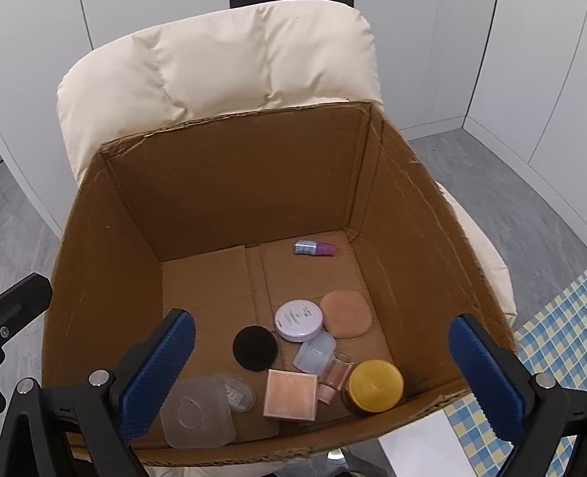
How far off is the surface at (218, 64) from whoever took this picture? Estimated at 38.7 centimeters.
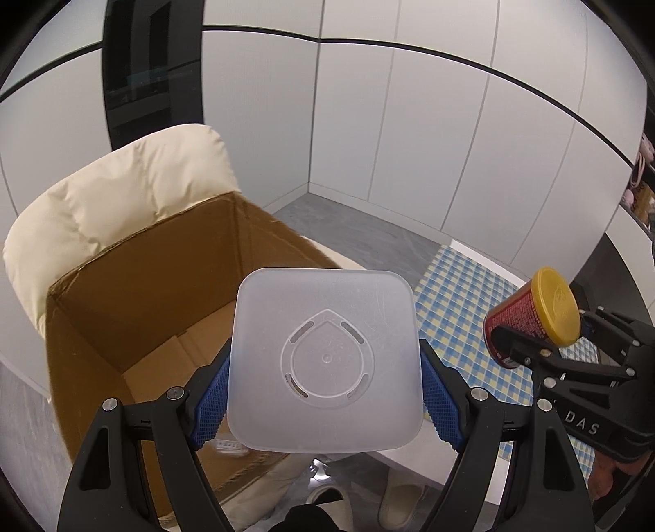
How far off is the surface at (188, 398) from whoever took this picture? Estimated at 6.6 centimeters.
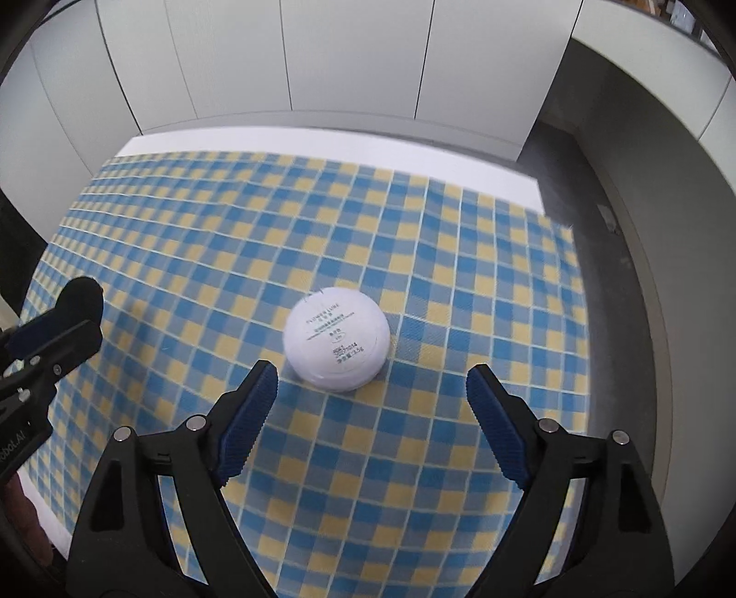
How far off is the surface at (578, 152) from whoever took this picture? Estimated at 111.7 centimeters.
